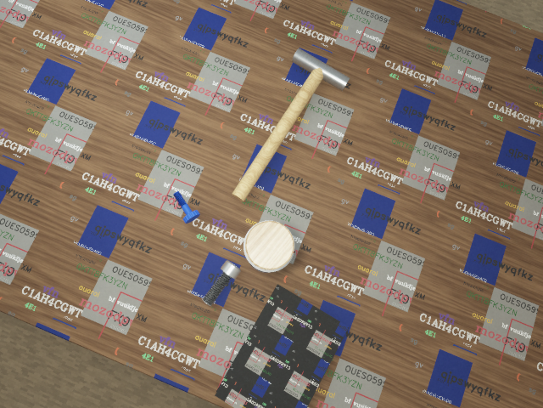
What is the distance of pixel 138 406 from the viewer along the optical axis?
1439mm

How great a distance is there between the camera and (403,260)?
666mm

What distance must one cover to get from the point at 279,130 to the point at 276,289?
0.898 feet

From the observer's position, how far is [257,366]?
60.4 centimetres

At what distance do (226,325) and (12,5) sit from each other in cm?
71.7

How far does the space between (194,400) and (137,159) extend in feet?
3.714

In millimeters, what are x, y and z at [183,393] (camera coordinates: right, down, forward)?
(-335, 720, 1454)

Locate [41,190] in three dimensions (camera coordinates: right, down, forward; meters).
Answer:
(-0.398, -0.023, 0.662)

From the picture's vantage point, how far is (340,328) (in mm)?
620

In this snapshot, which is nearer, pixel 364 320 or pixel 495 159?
pixel 364 320

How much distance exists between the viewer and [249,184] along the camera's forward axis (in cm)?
65.5

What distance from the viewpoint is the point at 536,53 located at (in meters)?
0.752

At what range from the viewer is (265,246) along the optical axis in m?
0.525

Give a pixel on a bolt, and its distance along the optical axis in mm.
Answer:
(186, 208), 646 mm

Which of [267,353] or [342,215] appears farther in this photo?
[342,215]

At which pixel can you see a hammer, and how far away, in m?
(290, 116), 0.679 m

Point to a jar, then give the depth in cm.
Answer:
(269, 246), 52.5 cm

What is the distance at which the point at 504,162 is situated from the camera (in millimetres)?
707

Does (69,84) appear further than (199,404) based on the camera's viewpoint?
No

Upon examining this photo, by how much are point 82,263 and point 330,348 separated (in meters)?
0.434
